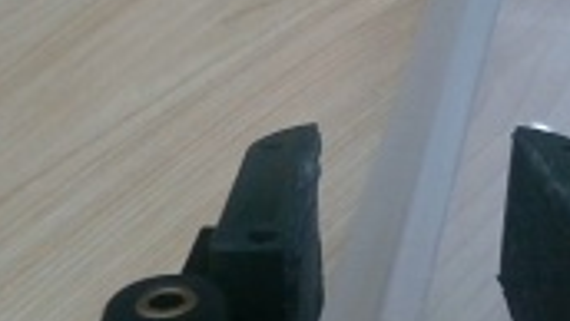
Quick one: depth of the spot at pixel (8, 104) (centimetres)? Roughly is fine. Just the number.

26

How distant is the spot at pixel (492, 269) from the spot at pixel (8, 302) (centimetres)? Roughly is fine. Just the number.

14

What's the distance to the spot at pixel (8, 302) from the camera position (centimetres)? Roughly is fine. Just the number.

21

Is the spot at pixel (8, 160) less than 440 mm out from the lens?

Yes

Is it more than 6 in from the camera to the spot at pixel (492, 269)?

Yes

